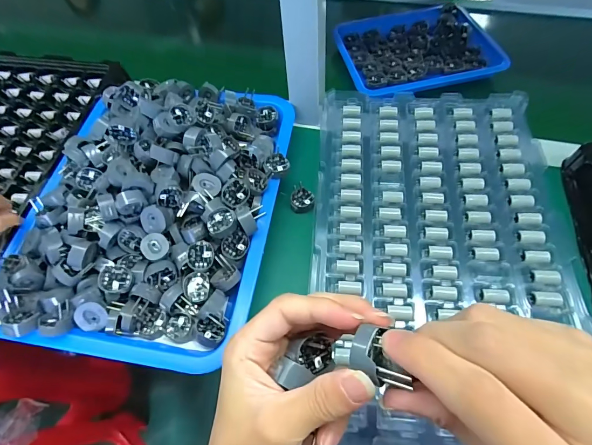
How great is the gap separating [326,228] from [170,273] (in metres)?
0.160

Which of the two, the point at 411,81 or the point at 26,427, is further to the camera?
the point at 26,427

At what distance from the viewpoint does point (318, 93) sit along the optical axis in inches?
16.60

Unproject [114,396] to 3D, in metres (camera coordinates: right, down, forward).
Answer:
(-0.489, 0.467, 0.949)

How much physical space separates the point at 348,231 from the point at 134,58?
232.7cm

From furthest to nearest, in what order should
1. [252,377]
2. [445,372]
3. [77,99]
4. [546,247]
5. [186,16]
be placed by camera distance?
[186,16] > [77,99] > [546,247] > [252,377] > [445,372]

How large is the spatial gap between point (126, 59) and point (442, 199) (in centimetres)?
235.5

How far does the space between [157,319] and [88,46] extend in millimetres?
2193

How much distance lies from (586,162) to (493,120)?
103 millimetres

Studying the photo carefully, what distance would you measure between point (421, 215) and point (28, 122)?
50.5cm

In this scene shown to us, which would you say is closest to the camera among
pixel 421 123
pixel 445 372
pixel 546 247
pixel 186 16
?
pixel 445 372

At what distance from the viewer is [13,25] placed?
1.644m

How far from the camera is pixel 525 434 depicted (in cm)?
12.1

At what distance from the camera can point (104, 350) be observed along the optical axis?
32.9 centimetres

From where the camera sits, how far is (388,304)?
30.9cm

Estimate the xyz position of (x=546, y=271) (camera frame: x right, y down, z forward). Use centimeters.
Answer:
(22.2, 4.3, 31.2)

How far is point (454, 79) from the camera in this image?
19.65 inches

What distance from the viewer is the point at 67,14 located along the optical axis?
1.802 m

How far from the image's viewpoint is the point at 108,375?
938mm

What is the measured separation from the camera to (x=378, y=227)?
346mm

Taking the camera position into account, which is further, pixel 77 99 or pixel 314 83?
pixel 77 99

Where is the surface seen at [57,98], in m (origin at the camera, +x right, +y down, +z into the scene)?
(-0.326, -0.170, 0.482)

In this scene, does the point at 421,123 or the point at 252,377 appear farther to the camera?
the point at 421,123
